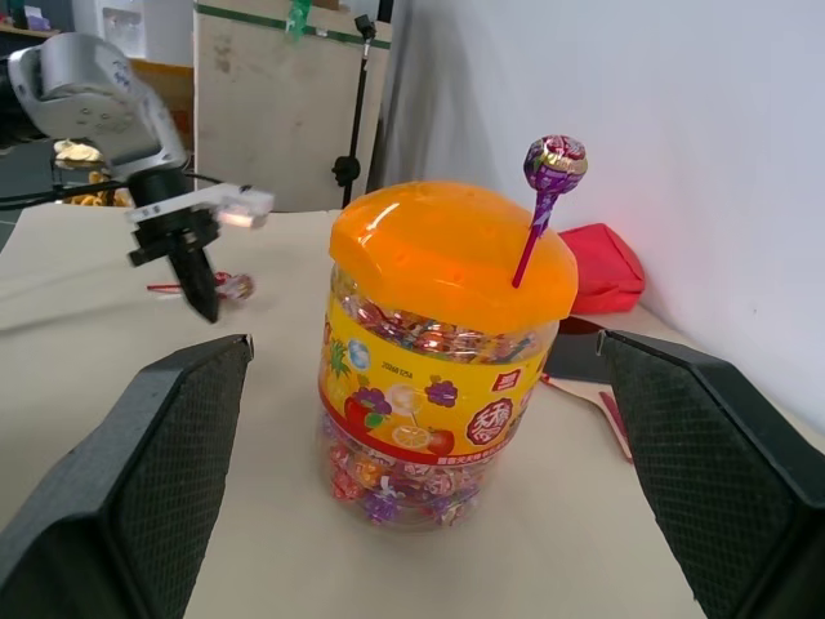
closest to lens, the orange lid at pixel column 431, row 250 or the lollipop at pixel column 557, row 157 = lollipop
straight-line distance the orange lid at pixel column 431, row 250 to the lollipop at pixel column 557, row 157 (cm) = 7
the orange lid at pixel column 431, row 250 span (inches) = 5
